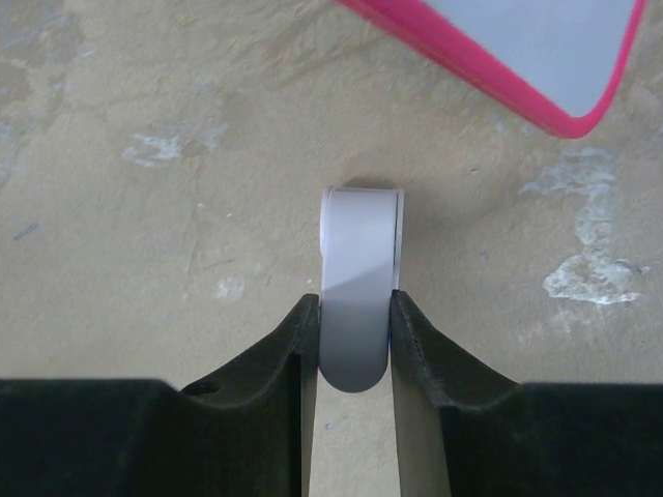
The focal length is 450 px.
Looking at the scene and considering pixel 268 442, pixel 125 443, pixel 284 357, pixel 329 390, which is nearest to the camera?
pixel 125 443

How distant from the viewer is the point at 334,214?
13.4cm

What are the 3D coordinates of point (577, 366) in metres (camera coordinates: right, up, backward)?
(0.093, -0.045, -0.164)

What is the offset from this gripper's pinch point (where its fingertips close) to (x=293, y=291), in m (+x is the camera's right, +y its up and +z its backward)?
(-0.023, 0.001, -0.030)

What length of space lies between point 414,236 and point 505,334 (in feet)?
0.167

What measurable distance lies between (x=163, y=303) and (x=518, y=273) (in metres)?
0.142

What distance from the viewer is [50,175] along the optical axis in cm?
19.1

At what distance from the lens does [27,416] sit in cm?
3.4

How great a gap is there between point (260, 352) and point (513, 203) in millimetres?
112

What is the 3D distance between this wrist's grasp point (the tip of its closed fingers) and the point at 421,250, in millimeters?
37

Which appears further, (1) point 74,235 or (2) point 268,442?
(1) point 74,235

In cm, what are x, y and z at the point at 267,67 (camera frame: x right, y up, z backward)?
(-2.4, 6.8, -17.1)

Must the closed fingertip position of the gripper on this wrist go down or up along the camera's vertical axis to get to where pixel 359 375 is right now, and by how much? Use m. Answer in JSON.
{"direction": "down", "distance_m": 0.022}

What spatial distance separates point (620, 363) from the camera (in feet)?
0.528

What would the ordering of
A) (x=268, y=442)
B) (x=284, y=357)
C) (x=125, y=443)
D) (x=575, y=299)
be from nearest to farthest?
(x=125, y=443), (x=268, y=442), (x=284, y=357), (x=575, y=299)

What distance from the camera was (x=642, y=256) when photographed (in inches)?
6.12

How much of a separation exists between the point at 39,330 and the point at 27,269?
2.7 centimetres

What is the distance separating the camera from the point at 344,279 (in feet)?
0.442

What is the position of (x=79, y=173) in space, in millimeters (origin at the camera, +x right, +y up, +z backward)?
(-102, 30, -189)

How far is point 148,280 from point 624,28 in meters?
0.188

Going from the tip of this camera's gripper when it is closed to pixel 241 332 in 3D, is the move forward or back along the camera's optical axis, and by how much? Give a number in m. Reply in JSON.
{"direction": "forward", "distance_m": 0.035}

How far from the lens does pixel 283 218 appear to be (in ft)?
0.578

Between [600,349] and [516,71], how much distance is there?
12.0 cm

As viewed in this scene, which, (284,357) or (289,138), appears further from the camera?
(289,138)

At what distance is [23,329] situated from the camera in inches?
7.93

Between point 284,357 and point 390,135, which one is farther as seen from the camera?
point 390,135

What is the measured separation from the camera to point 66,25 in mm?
183
